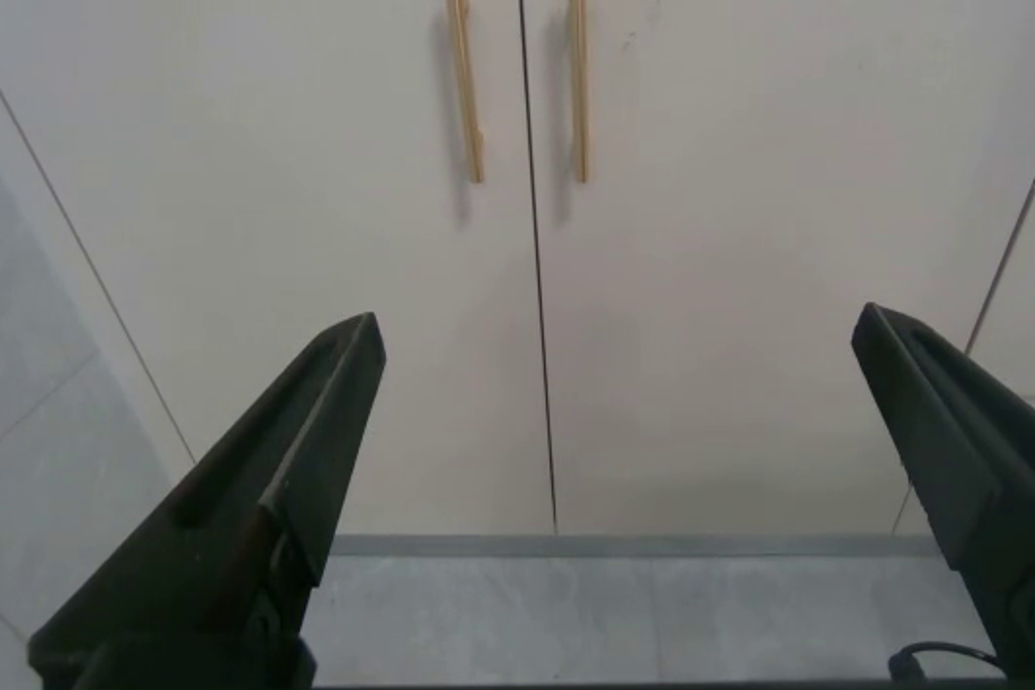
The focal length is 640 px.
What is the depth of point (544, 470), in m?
0.641
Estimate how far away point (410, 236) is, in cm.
48.6
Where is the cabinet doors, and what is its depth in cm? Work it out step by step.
Pixel: (735, 254)
Opposite edges: (542, 267), (996, 267)
Size in the image = 996 - 542 = 454 px
Actual size ≈ 35.8 cm
Distance = focal length * actual size / size in the image = 640 * 35.8 / 454 = 50.5 cm
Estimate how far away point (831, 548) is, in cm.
75.0
